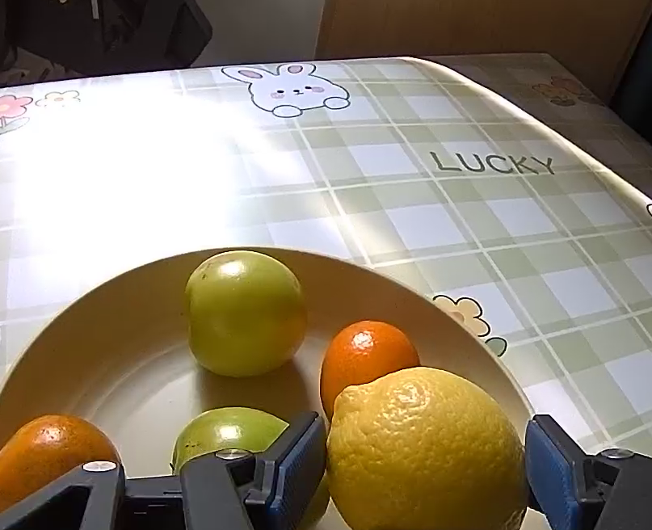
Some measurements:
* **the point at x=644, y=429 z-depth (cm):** 24
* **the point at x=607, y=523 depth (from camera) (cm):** 7
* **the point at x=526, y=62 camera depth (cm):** 53
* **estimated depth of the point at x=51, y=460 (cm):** 15
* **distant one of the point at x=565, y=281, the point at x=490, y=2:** point at x=490, y=2
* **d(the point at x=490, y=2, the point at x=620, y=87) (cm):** 17
